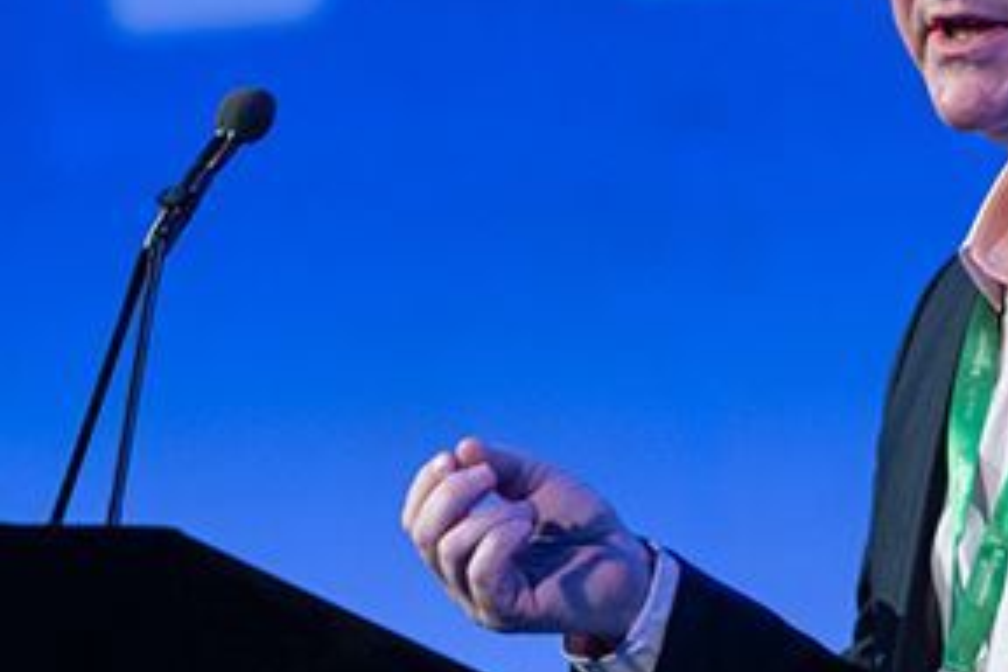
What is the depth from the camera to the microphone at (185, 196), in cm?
451.7
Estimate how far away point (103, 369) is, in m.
4.483
